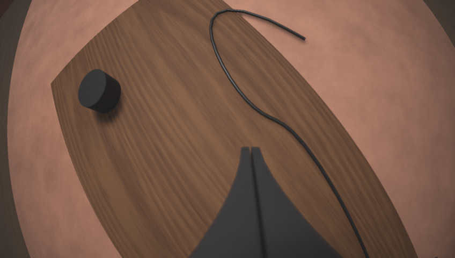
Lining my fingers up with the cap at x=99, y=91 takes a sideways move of 14.3 cm to the left.
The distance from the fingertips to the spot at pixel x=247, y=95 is 9.8 cm.
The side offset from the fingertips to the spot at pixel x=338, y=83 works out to 10.1 cm to the right.
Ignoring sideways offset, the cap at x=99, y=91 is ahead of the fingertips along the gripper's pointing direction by 8.9 cm.
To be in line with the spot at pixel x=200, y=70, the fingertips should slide 3.9 cm to the left.
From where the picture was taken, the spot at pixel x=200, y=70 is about 19.9 cm away.
